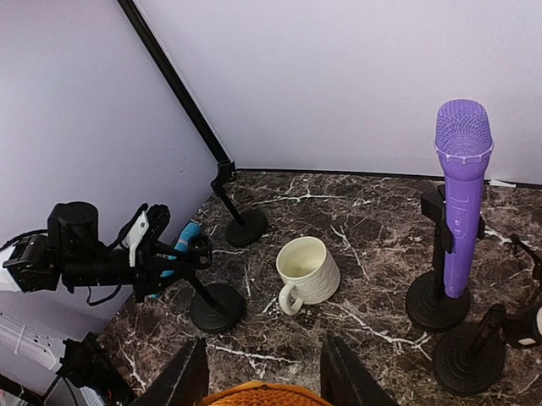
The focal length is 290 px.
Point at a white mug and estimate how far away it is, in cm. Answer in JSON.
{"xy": [306, 281], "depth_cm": 45.3}
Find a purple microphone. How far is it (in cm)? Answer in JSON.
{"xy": [463, 141], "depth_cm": 16.5}
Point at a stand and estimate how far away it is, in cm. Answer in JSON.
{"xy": [434, 312], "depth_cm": 36.8}
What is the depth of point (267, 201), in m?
0.782
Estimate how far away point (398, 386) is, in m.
0.327
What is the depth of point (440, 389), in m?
0.293
